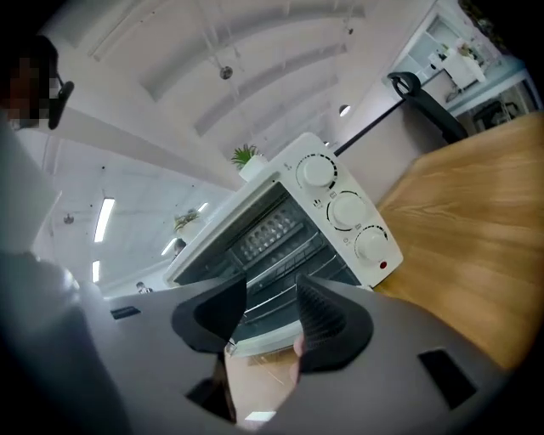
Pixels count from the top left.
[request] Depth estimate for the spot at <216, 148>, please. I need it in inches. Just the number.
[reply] 127.1
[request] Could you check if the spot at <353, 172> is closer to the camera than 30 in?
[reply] yep
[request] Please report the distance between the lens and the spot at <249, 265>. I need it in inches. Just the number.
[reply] 17.0
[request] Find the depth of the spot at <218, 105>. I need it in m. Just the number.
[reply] 2.198
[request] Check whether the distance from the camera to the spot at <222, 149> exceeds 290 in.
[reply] nope
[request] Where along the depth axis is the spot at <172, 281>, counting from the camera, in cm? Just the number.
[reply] 22.6
